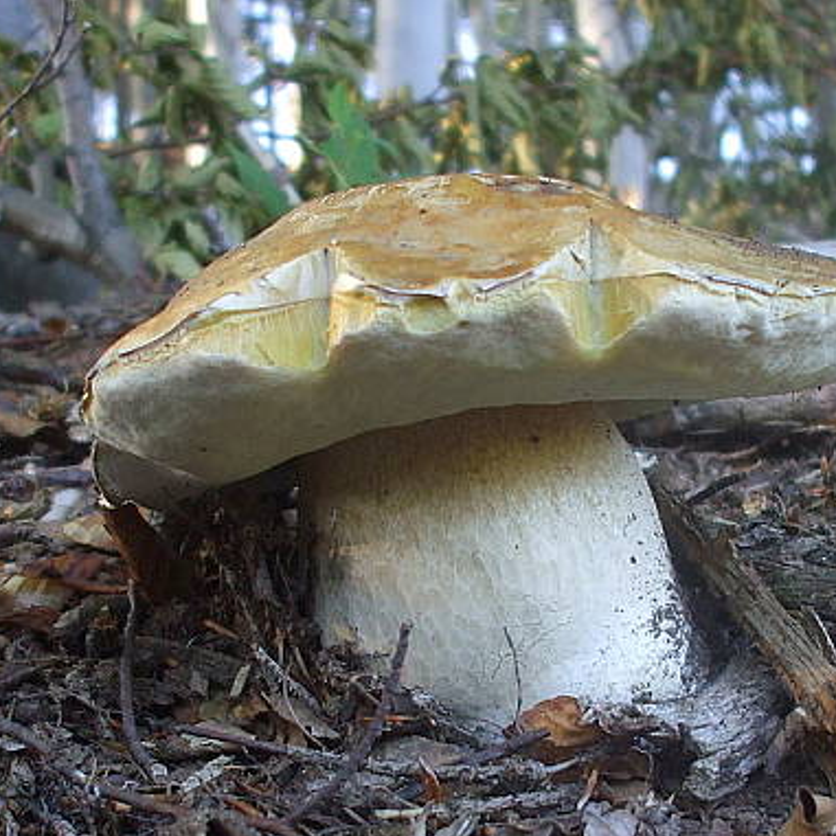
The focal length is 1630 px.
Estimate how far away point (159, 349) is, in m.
0.307
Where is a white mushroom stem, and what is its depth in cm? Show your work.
Pixel: (499, 558)
Edges: (306, 488), (692, 637)
Size in pixels = sqrt((692 - 306)^2 + (637 - 488)^2) = 414 px
Physical size ≈ 9.2 cm
Distance = focal length * physical size / size in pixels = 1630 * 9.2 / 414 = 36.2 cm
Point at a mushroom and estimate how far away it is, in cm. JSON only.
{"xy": [479, 411], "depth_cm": 35.9}
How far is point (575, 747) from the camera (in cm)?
34.3
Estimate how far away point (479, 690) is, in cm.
35.6
